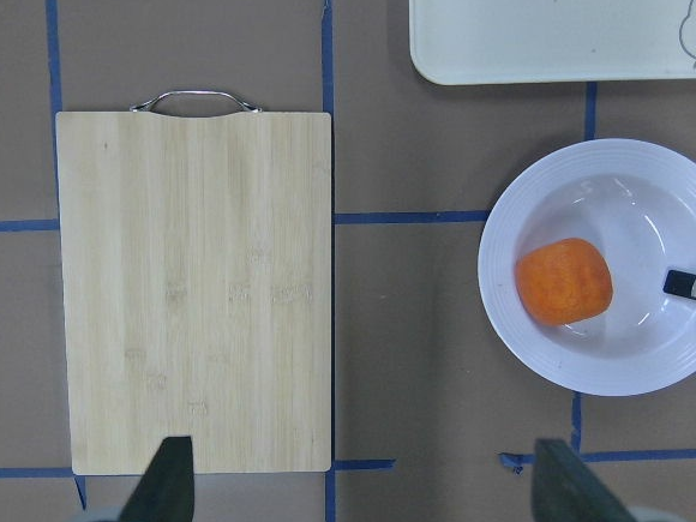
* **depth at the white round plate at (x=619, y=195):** 20 in.
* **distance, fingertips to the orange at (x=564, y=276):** 16 in.
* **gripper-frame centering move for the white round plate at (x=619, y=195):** 10 in right and 3 in up.
